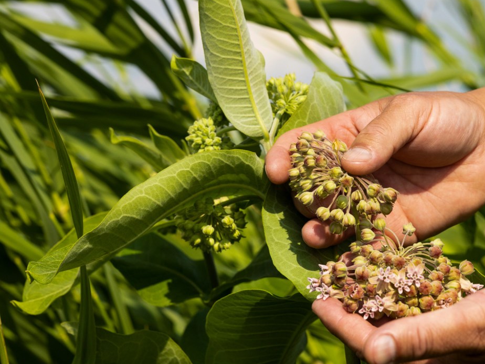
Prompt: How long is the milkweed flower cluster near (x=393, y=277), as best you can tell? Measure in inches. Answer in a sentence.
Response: In the real world, the longest dimension of the milkweed flower cluster near (x=393, y=277) is about 4.2in.

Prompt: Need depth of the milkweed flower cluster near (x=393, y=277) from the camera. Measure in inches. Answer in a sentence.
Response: The estimated depth of the milkweed flower cluster near (x=393, y=277) from the camera is 30.4in.

